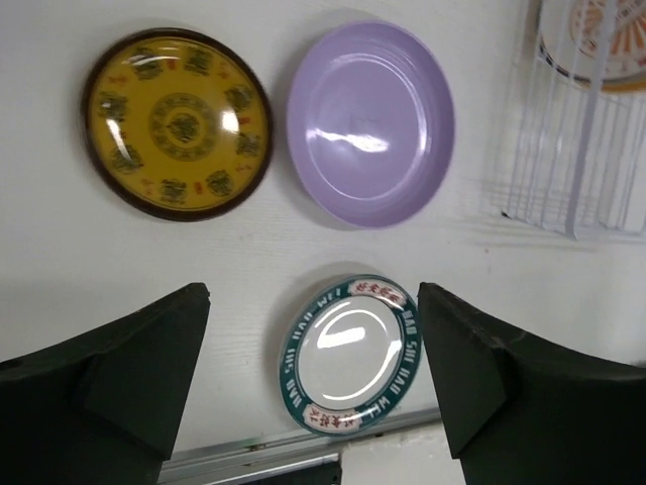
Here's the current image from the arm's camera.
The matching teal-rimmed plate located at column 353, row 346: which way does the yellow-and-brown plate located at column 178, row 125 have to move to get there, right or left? right
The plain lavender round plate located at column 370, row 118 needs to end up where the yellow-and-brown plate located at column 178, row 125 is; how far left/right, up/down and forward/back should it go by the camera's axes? left by 16.7 cm, down by 3.3 cm, back by 8.4 cm
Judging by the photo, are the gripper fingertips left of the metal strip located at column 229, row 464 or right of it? right
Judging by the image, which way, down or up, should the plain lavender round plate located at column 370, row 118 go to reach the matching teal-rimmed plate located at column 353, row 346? down
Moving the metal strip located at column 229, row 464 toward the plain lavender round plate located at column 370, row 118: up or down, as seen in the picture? up
